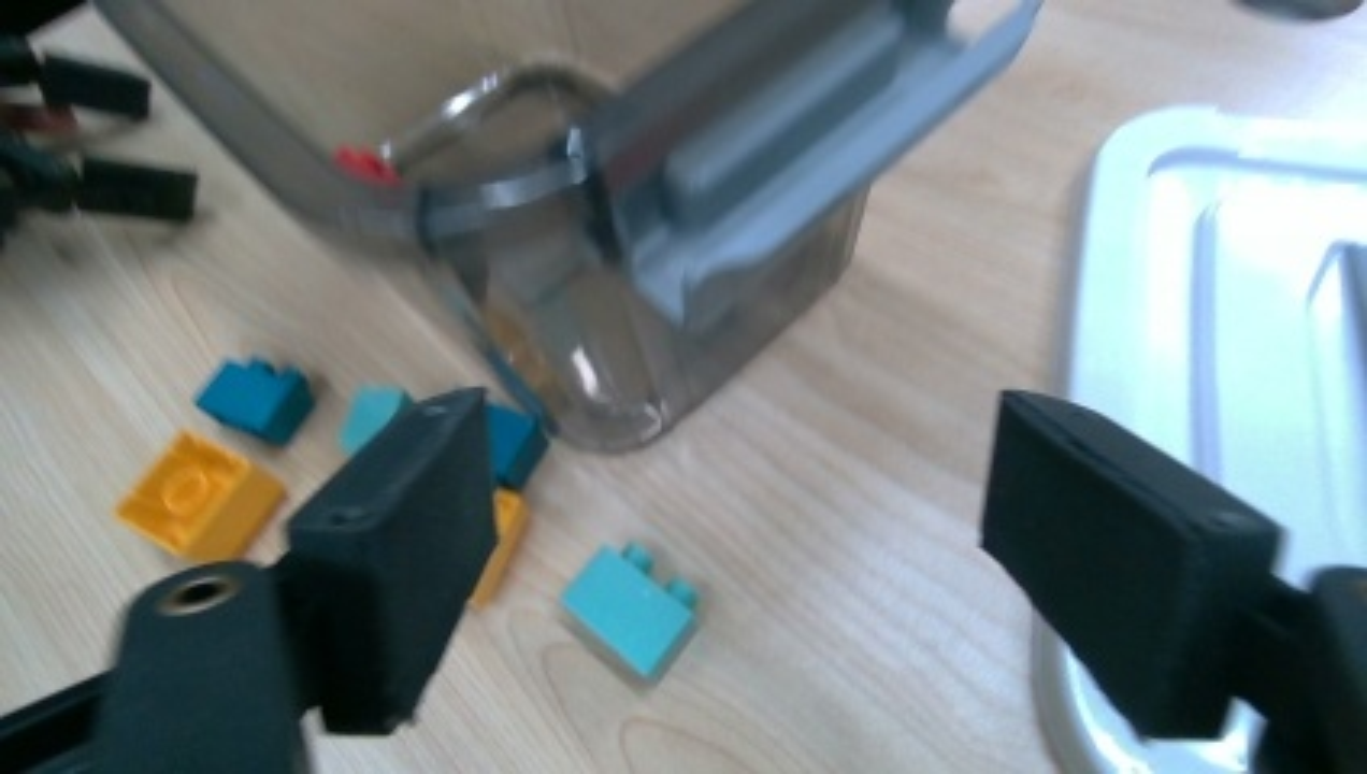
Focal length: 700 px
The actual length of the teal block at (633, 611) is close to 3.2 cm.
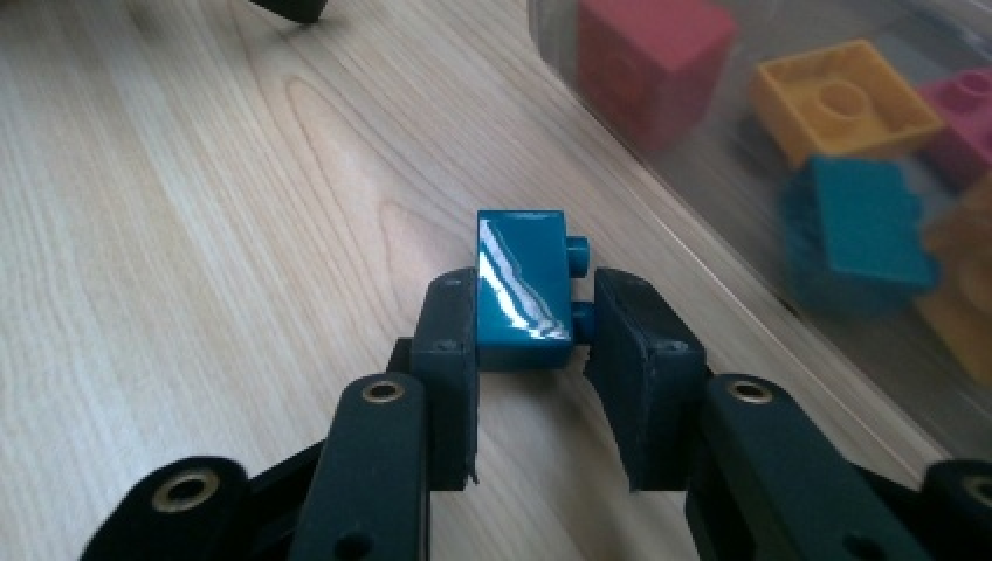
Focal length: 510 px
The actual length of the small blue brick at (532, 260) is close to 3.0 cm.
